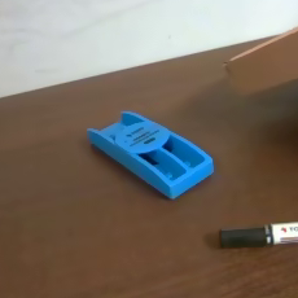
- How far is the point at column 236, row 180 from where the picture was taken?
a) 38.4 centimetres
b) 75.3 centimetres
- a
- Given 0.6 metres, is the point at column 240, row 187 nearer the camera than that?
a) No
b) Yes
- b
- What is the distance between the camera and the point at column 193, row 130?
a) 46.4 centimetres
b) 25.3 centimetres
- a
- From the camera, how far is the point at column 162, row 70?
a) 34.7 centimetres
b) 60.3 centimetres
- b
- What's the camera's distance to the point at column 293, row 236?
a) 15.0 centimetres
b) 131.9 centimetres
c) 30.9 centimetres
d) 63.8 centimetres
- c
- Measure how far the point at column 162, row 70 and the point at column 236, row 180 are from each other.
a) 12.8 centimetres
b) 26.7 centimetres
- b
